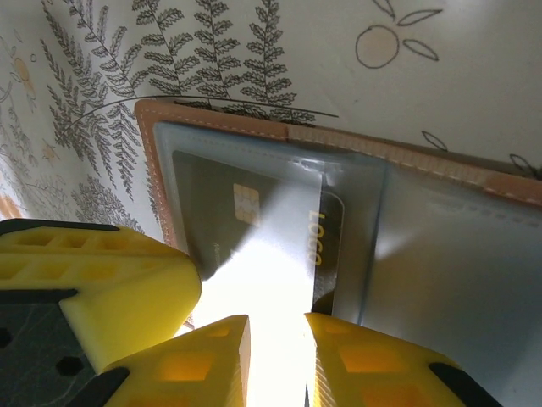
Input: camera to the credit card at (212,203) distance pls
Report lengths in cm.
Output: 10.3 centimeters.
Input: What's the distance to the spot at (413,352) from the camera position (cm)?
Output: It's about 6.6 centimeters away.
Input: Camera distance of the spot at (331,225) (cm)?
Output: Maybe 7.9 centimeters.
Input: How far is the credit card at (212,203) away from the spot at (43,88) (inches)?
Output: Close to 4.8 inches.
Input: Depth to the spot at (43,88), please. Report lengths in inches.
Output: The camera is 6.2 inches from the spot at (43,88).
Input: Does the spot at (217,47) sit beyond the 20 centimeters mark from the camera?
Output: nope
